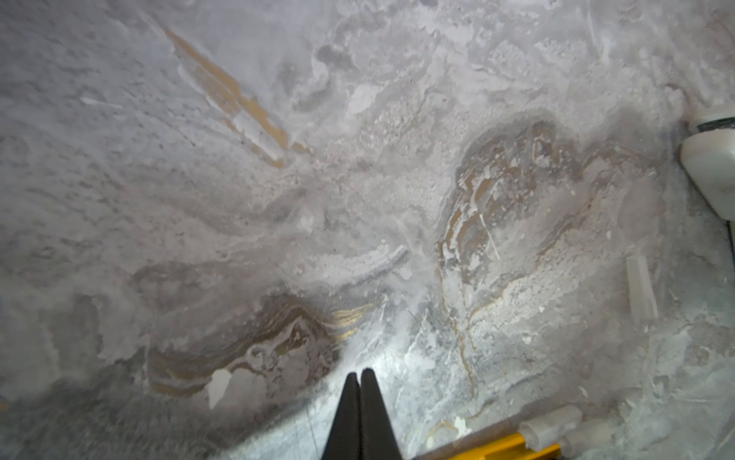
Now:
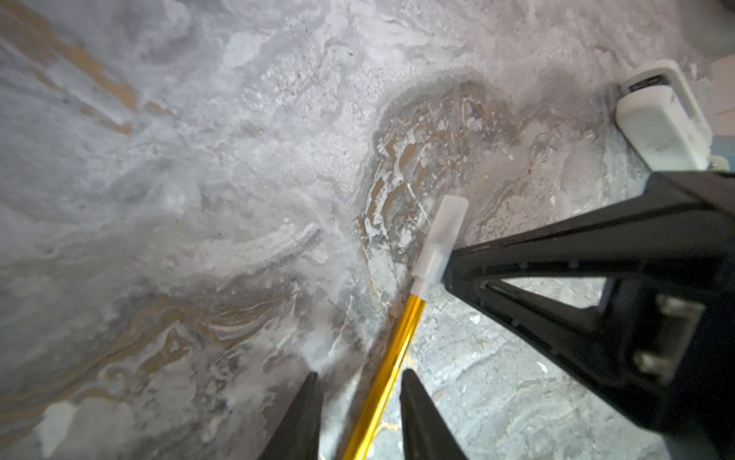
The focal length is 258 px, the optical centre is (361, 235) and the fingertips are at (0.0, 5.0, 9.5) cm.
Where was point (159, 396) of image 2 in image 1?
[284, 374]
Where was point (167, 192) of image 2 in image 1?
[301, 214]
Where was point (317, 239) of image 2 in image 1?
[405, 259]
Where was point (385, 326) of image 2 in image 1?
[451, 338]
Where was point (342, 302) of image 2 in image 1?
[419, 314]
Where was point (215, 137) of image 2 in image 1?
[337, 171]
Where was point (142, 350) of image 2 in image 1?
[275, 336]
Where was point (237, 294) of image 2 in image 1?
[343, 300]
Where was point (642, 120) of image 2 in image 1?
[707, 161]
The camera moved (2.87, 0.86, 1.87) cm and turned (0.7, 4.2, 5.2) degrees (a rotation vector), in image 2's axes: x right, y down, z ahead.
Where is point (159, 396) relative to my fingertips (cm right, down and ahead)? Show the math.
Same point in image 1: (284, 374)
Lens distortion: small
Corrected for the turn = (284, 374) rotated by (-0.7, -4.2, -5.2) degrees = (276, 389)
Shift in x = 276 - 159 = 117 px
Pixels from centre = 276 - 361 = -85 px
Depth = (focal length * move right - pixels from centre * move ahead) / shift = (258 * 2.87 - (-85) * 1.87) / 117 = (740.46 - (-158.95)) / 117 = 899.41 / 117 = 7.7 cm
Right of the camera ~ -6.0 cm
Down from the camera ~ 4.5 cm
From the fingertips = (right, down, depth) - fingertips = (-6.0, 4.5, 7.7) - (0.0, 5.0, 9.5) = (-6.0, -0.5, -1.8) cm
Between the fingers? no
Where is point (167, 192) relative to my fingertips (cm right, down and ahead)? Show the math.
Same point in image 1: (301, 214)
Lens distortion: small
Corrected for the turn = (301, 214) rotated by (-0.7, -4.2, -5.2) degrees = (279, 223)
Shift in x = 279 - 167 = 112 px
Pixels from centre = 279 - 361 = -82 px
Depth = (focal length * move right - pixels from centre * move ahead) / shift = (258 * 2.87 - (-82) * 1.87) / 112 = (740.46 - (-153.34)) / 112 = 893.8 / 112 = 8.0 cm
Right of the camera = (x - centre x) * depth / focal length = (167 - 361) * 8.0 / 258 = -6.0 cm
Down from the camera = (y - centre y) * depth / focal length = (192 - 235) * 8.0 / 258 = -1.3 cm
From the fingertips = (right, down, depth) - fingertips = (-6.0, -1.3, 8.0) - (0.0, 5.0, 9.5) = (-6.0, -6.3, -1.5) cm
Between the fingers? no
